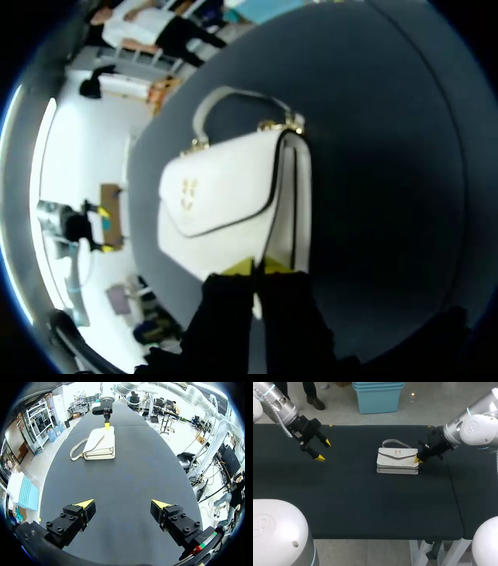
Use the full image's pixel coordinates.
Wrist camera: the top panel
Query: Which one is deeper in the image, point [256, 64] or point [125, 222]?
Result: point [125, 222]
Query: What's the camera depth reading for point [284, 54]? (in centimetres) Just the number.
Result: 14.9
Query: Is point [269, 82] farther from the camera than point [396, 185]?
Result: yes
Query: What's the distance to point [341, 114] from the camera position? (in centimetres) Just the number.
Result: 11.6
Query: Estimate how far from the lens point [316, 179] is. (in centimetres) Just the number.
Result: 13.2
Query: how far point [341, 114] from point [125, 222]
(in centimetres) Just the number.
Result: 286.6
